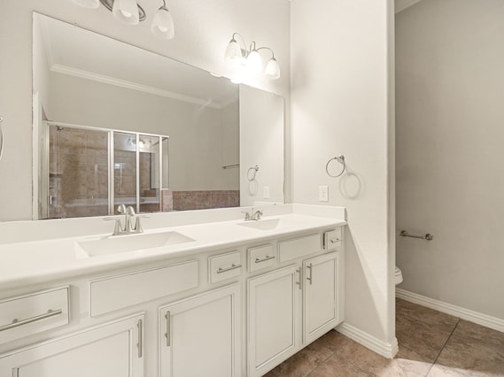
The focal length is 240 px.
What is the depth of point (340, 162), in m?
1.837
